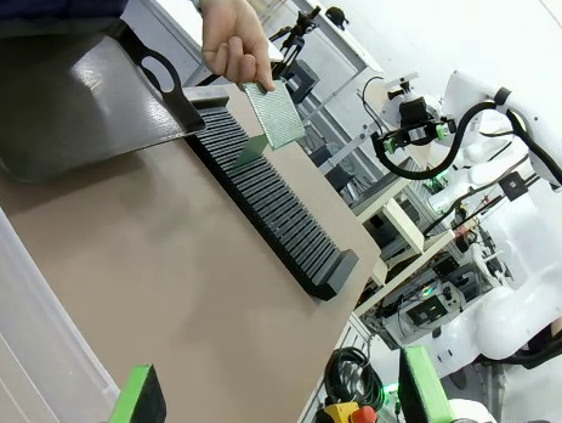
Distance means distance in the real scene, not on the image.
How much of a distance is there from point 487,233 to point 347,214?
1.72 meters

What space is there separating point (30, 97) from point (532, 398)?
12.098 ft

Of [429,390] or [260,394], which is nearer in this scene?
[429,390]

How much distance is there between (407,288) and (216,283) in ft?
7.88

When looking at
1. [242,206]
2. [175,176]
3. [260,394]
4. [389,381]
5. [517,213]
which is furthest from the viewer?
[517,213]

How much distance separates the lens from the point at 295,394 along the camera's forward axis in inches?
24.11

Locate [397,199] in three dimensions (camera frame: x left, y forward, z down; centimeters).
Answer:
(-67.6, 249.8, -7.2)

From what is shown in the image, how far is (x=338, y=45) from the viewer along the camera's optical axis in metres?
2.93

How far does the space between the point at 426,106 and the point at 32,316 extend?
761 millimetres

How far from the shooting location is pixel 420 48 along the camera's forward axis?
312.1 centimetres

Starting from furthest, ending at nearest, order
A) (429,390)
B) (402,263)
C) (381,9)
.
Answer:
(381,9), (402,263), (429,390)

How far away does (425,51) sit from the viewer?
3.12 metres

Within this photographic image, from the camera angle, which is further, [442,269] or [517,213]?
[442,269]

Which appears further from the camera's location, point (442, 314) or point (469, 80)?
point (442, 314)

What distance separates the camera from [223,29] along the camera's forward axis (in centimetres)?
56.2

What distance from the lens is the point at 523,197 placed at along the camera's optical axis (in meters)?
2.37

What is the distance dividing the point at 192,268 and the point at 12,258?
31.4 cm

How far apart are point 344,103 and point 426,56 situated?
0.75 metres

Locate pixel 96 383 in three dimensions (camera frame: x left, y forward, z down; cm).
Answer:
(15.0, 31.8, 13.9)

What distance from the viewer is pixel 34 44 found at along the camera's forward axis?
573mm

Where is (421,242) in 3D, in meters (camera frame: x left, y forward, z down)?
(-0.721, 2.171, 0.152)

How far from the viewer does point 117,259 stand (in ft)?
1.73

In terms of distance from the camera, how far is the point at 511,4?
2773 mm
